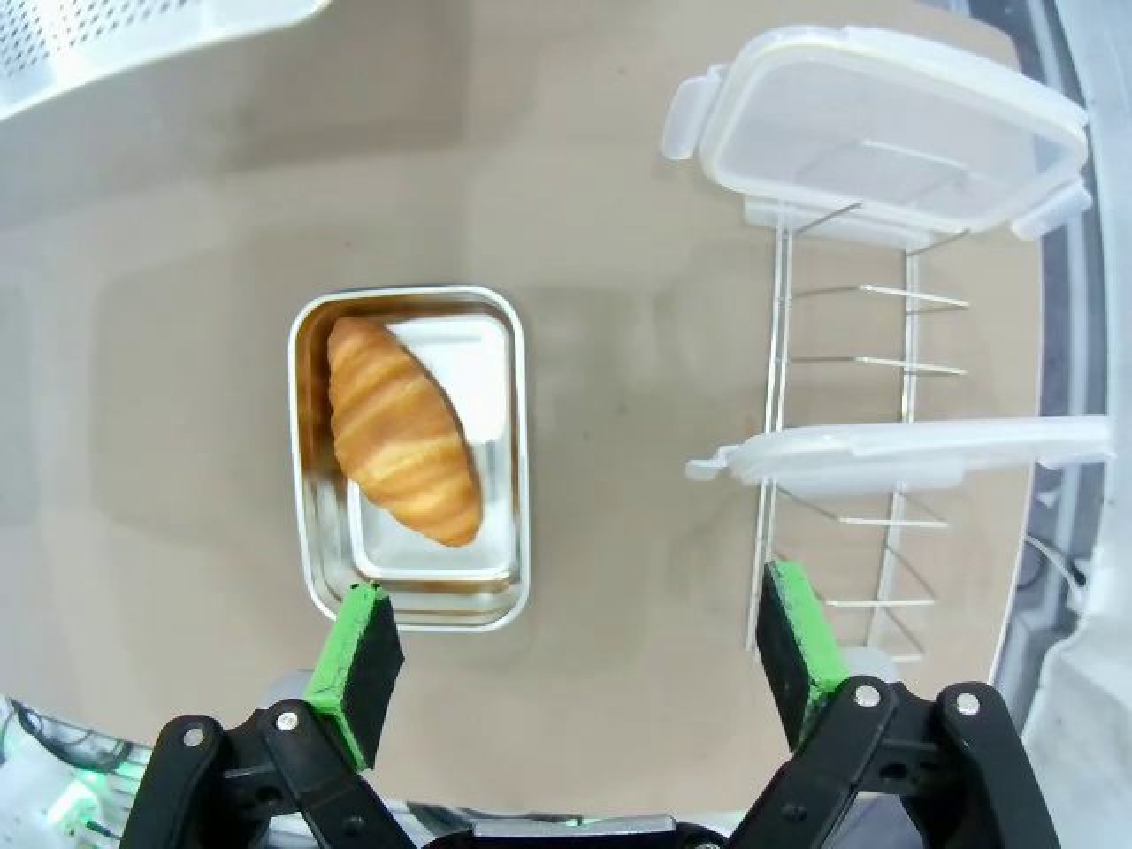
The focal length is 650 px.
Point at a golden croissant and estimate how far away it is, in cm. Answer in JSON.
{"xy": [398, 434], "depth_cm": 33.5}
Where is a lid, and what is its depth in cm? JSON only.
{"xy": [910, 131], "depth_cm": 24.3}
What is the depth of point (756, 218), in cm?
36.0
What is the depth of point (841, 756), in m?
0.076
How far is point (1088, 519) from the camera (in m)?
1.212
